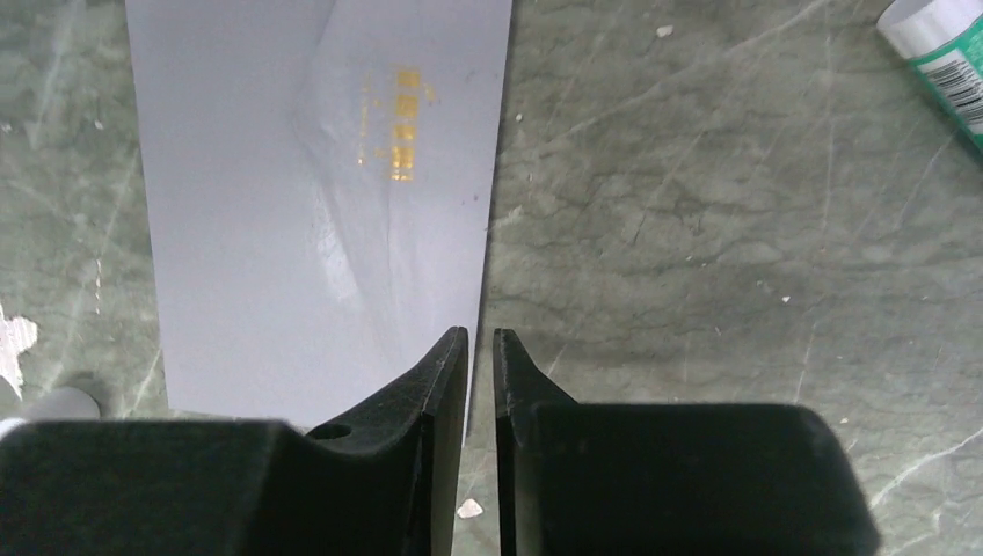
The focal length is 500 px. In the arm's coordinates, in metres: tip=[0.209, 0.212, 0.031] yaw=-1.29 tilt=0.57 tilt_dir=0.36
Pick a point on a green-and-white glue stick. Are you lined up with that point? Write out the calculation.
Green-and-white glue stick: pixel (930, 28)
Going straight down, the gripper lands at: (487, 309)
Gap right in the picture ≈ 0.116 m
Gap up in the picture ≈ 0.085 m
Picture right, in the arm's axes = (cos(yaw), sin(yaw)) = (cos(-1.29), sin(-1.29)) = (0.277, -0.961)
Picture up, in the arm's axes = (-sin(yaw), cos(yaw)) = (0.961, 0.277)
Move = gap right · picture right + gap up · picture up = 0.116 · (0.277, -0.961) + 0.085 · (0.961, 0.277) = (0.114, -0.088) m
Goal = tip + move = (0.209, 0.212) + (0.114, -0.088) = (0.323, 0.124) m
Distance to move = √(0.114² + (-0.088)²) = 0.144 m
Lined up (within 0.02 m)? 0.144 ≥ 0.02, so no
